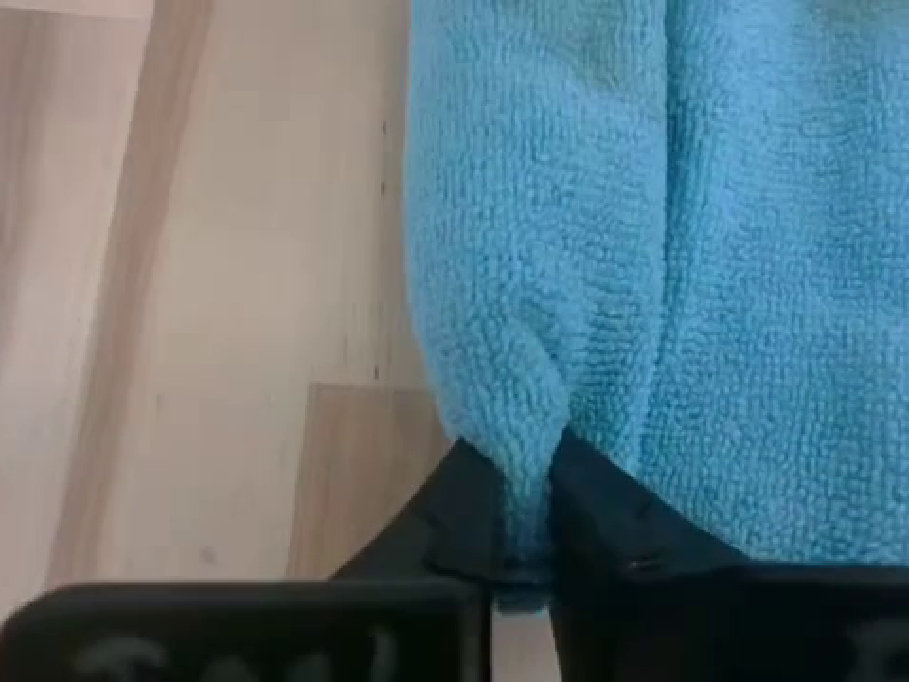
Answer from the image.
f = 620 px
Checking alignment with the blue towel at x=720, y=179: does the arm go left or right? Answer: Right
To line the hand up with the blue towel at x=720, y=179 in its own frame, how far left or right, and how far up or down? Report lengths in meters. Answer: Right by 0.046 m, then up by 0.043 m
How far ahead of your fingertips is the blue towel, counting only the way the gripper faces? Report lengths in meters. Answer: About 0.032 m
